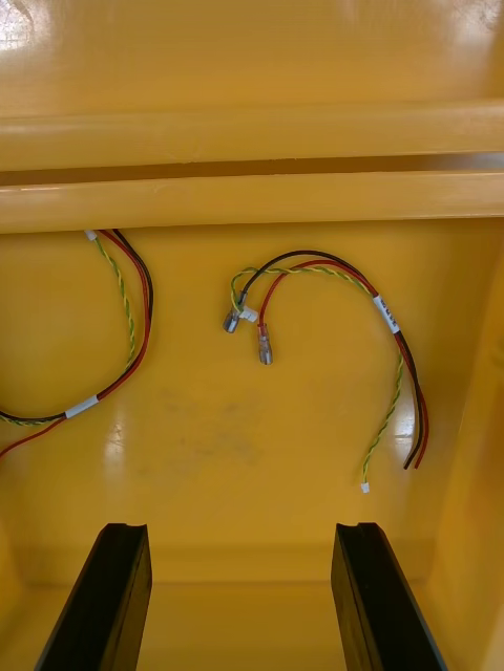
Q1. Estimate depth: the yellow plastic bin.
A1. around 127 millimeters

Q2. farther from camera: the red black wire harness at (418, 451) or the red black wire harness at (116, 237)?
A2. the red black wire harness at (418, 451)

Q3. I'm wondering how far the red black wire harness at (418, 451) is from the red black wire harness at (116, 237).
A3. around 214 millimeters

